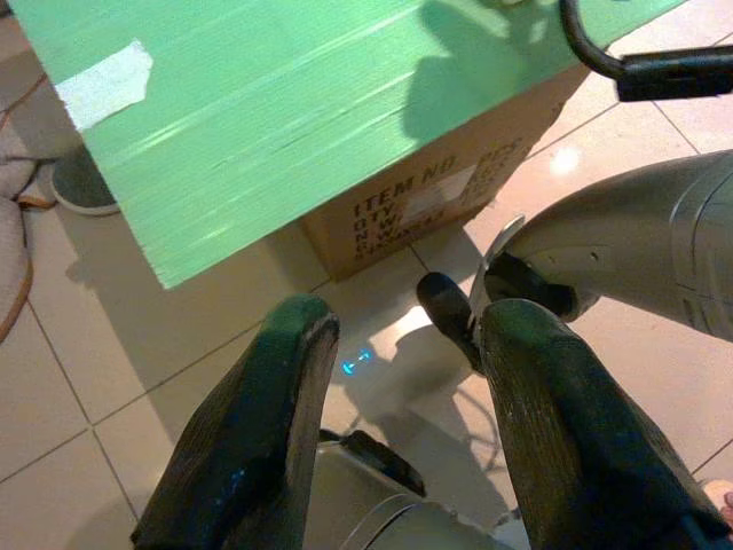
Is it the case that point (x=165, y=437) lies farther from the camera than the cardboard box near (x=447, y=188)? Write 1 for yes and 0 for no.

1

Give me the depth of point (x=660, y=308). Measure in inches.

11 inches.

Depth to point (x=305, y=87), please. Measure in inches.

9 inches.

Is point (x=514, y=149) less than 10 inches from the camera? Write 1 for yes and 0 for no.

0

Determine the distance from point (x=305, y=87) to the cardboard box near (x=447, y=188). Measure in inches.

13 inches.

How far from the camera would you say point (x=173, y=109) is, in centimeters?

23 centimeters.

